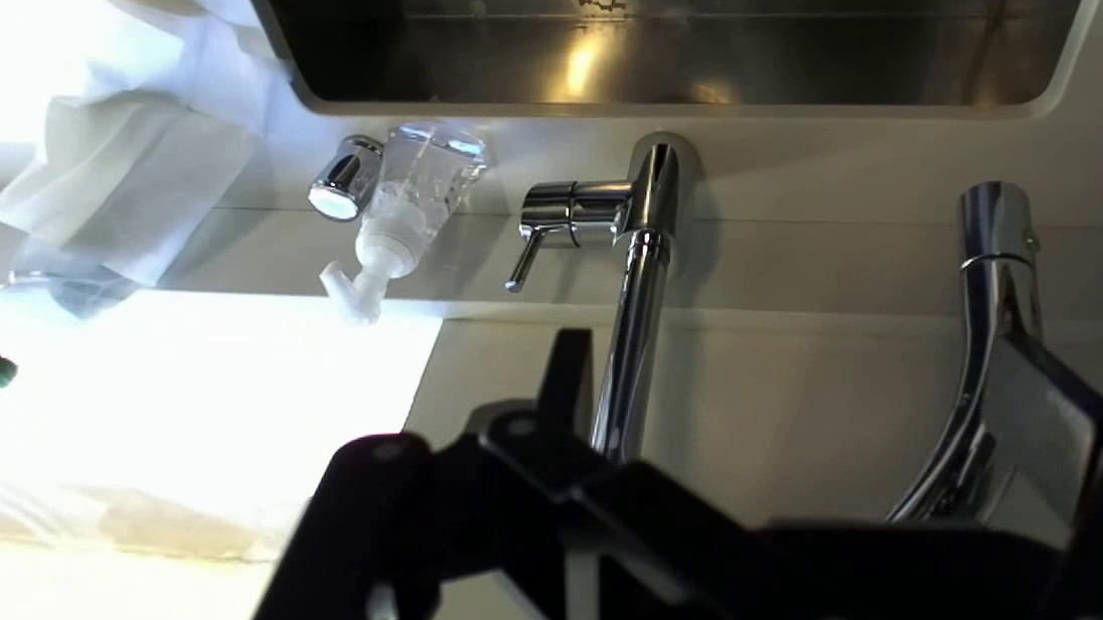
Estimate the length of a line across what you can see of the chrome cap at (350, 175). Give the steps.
Physical size ≈ 7.4 cm
Endpoints: (324, 217), (374, 139)
Apparent size = √((374 − 324)² + (217 − 139)²) = 93 px
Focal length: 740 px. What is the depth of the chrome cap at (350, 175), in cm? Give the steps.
Distance = focal length × physical size / apparent size = 740 × 7.4 / 93 = 58.9 cm
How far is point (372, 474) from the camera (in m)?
0.102
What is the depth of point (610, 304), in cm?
55.9
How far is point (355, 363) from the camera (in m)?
0.622
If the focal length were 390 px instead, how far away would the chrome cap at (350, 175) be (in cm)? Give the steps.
Distance = focal length × physical size / apparent size = 390 × 7.4 / 93 = 31.0 cm
